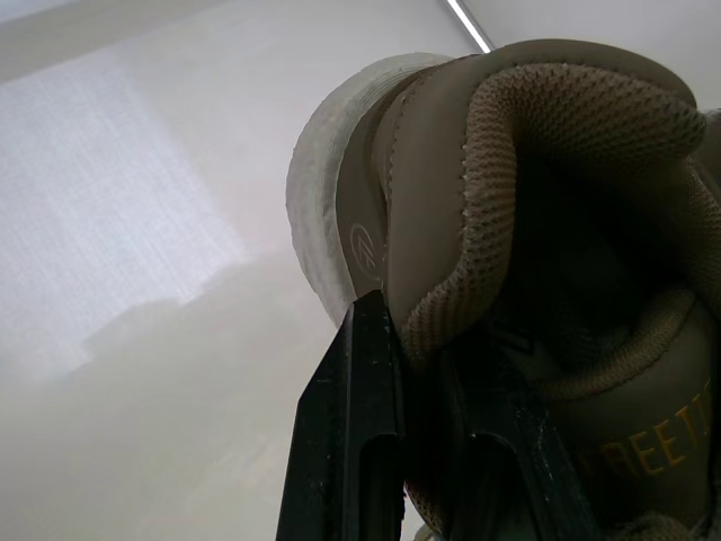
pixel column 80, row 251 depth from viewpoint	53.4 centimetres
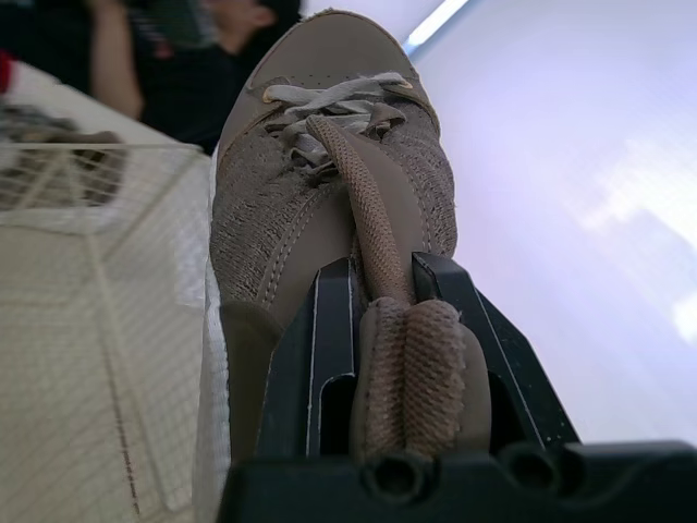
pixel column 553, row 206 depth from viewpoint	77.8 centimetres
